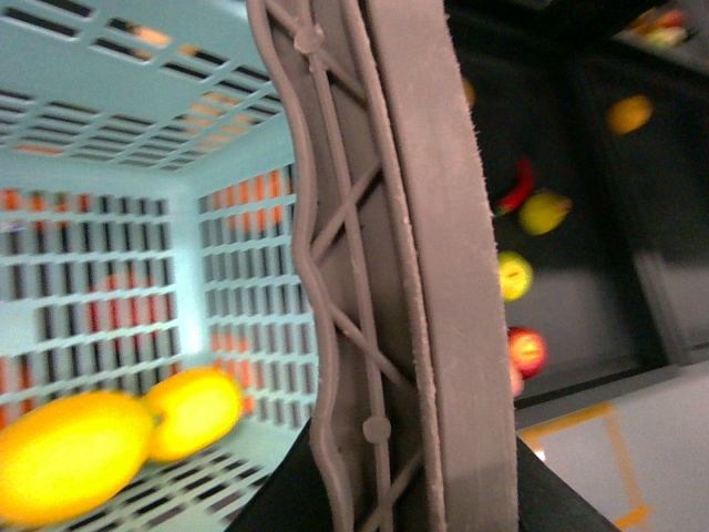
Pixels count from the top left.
Is the spot at (x=131, y=265) or the spot at (x=407, y=201) the nearer one? the spot at (x=407, y=201)
Would you say the spot at (x=259, y=159) sits under 14 cm away from the camera? Answer yes or no. no
Is the spot at (x=144, y=325) at a shallower depth than the spot at (x=490, y=246)? Answer yes or no. no
